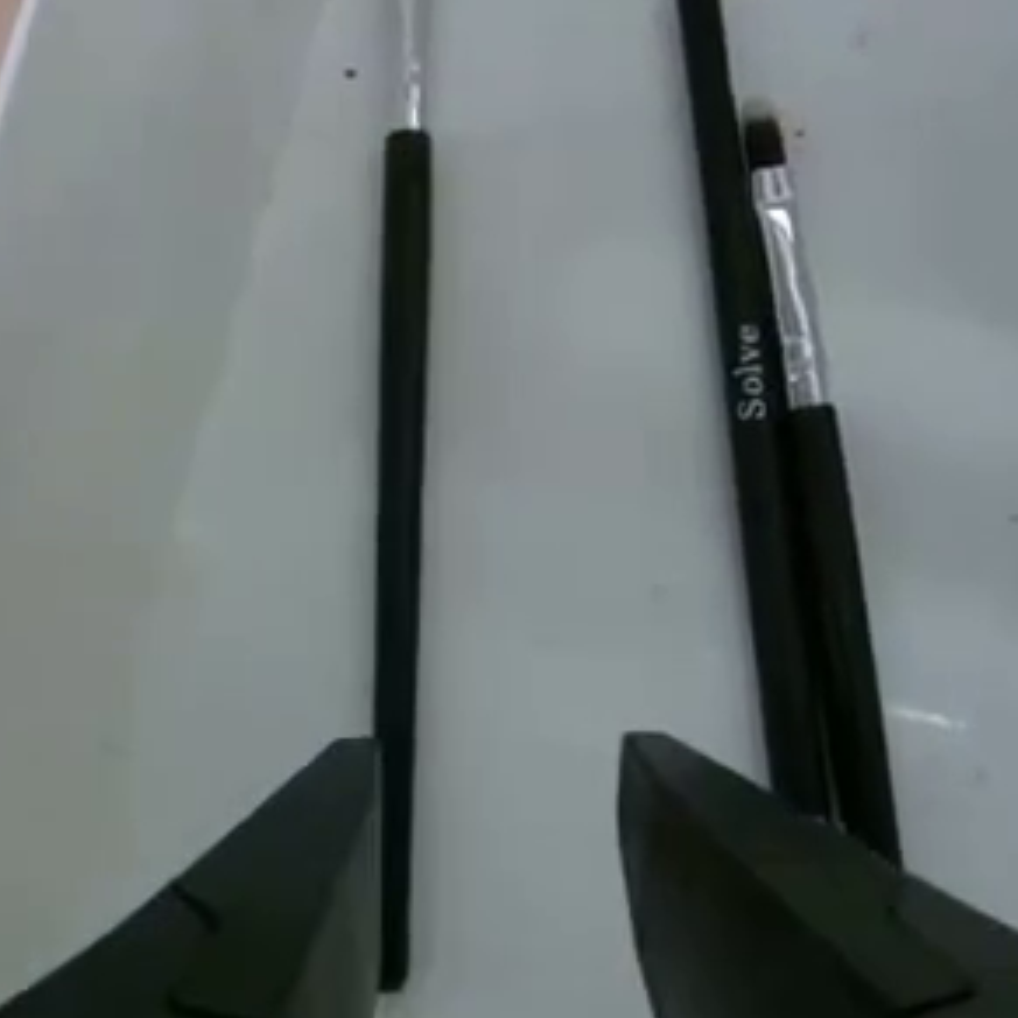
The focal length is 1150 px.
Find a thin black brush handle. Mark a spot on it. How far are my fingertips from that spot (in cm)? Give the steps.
Where the fingertips would meet: at (525, 806), depth ~ 10.9 cm
Thin black brush handle: at (407, 194), depth ~ 14.8 cm
Ahead = object depth - fingertip depth = 14.8 - 10.9 = 3.9 cm
Right of the fingertips ~ -1.1 cm
Down from the fingertips ~ -7.2 cm
Distance = sqrt(ahead**2 + right**2 + down**2) = sqrt(3.9**2 + (-1.1)**2 + (-7.2)**2) = 8.3 cm
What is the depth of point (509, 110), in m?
0.149
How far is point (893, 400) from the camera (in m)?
0.139
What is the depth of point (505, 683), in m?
0.143
